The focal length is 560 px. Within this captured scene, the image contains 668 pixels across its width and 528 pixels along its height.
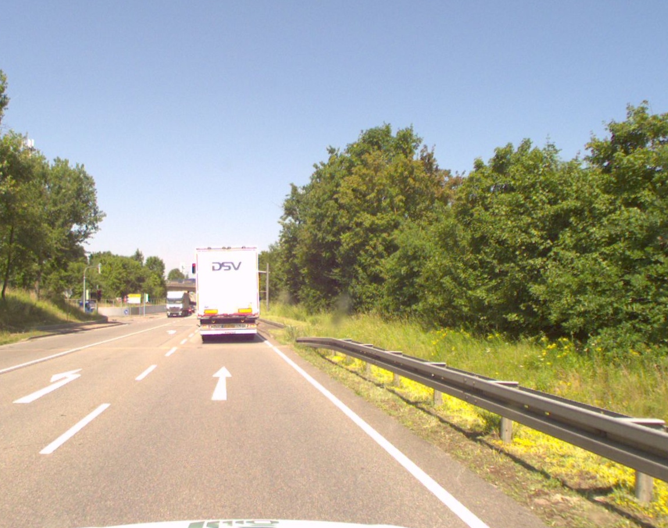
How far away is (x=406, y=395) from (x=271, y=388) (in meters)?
2.48

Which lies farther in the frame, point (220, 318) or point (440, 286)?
point (220, 318)

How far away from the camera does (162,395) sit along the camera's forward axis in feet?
30.2

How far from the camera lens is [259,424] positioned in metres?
6.99

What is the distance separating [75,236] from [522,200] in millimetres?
39191

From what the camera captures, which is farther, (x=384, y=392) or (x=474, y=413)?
(x=384, y=392)

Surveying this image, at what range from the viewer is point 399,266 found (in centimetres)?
2378

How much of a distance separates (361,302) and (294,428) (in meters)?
23.1

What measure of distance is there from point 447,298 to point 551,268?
5.95 m

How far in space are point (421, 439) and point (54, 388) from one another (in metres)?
6.94

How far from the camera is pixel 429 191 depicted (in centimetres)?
2892

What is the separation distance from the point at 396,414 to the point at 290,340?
1557cm

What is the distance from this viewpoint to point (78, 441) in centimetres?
594

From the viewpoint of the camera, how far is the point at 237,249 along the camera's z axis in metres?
22.7

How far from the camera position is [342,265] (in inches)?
1438

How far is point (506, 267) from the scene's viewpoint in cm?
1422

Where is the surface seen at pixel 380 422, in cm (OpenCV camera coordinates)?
(55, 204, 743)

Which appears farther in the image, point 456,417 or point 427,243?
point 427,243

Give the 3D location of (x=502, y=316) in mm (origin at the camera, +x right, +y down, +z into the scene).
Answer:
(3815, 1257, 14307)

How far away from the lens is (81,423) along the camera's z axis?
22.4ft

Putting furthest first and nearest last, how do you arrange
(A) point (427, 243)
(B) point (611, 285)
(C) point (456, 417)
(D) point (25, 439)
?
1. (A) point (427, 243)
2. (B) point (611, 285)
3. (C) point (456, 417)
4. (D) point (25, 439)

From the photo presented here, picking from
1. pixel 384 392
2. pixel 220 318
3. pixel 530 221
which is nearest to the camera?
pixel 384 392

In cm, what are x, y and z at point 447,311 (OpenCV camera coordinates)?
(322, 148, 1786)
